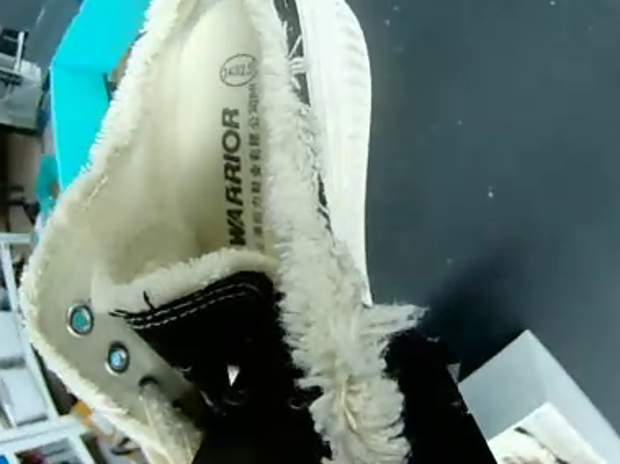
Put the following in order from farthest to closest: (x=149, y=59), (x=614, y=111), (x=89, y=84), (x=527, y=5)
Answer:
(x=89, y=84), (x=527, y=5), (x=614, y=111), (x=149, y=59)

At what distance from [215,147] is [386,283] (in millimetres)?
267

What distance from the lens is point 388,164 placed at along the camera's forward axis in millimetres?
331

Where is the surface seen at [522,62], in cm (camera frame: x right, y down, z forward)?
(20.5, -15.8, 25.8)

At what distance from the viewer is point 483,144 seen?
28.5 cm

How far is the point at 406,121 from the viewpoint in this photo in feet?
1.051

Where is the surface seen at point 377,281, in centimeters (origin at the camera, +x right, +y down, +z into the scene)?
(6.6, 5.1, 34.0)

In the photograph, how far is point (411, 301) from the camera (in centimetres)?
32.5

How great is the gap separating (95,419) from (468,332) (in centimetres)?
175.9

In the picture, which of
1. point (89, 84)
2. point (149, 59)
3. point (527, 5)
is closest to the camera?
point (149, 59)

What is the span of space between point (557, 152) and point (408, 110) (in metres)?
0.154

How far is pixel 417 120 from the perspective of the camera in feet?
1.033

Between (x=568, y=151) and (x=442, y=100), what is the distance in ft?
0.441

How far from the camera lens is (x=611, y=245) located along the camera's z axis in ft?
0.746

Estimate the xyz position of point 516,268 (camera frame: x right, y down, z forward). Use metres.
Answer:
(0.185, 0.039, 0.275)

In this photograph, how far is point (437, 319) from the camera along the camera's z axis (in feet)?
1.024

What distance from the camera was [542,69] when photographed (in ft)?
0.817

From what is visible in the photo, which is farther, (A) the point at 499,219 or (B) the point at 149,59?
(A) the point at 499,219

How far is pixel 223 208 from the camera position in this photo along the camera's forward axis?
0.106 metres

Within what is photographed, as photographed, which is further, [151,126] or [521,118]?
[521,118]

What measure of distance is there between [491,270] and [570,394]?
0.140 meters

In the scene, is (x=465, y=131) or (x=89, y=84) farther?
(x=89, y=84)

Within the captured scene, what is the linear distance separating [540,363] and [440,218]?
163 mm
